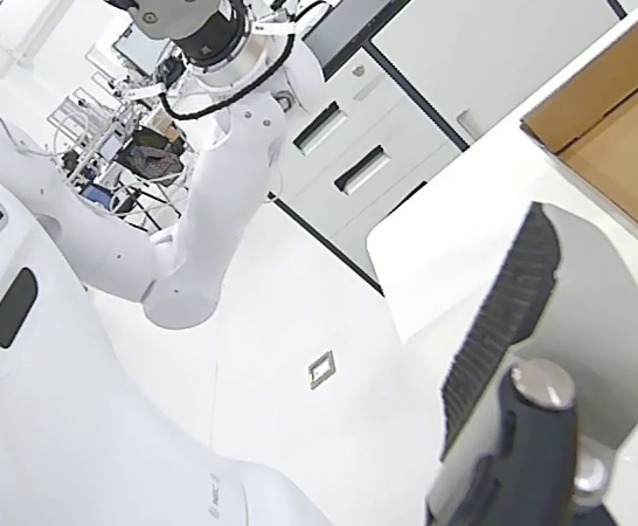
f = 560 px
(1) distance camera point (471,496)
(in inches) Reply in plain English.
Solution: Relative to the camera, point (471,496) sits at a depth of 2.8 inches.
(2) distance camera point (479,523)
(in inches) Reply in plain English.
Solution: Relative to the camera, point (479,523) sits at a depth of 2.6 inches.
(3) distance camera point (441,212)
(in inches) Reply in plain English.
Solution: Relative to the camera, point (441,212) sits at a depth of 33.8 inches.
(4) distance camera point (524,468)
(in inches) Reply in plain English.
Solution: Relative to the camera, point (524,468) sits at a depth of 2.8 inches.
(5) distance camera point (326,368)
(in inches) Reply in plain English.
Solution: Relative to the camera, point (326,368) sits at a depth of 82.9 inches.
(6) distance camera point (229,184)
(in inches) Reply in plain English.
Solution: Relative to the camera, point (229,184) sits at a depth of 20.8 inches.
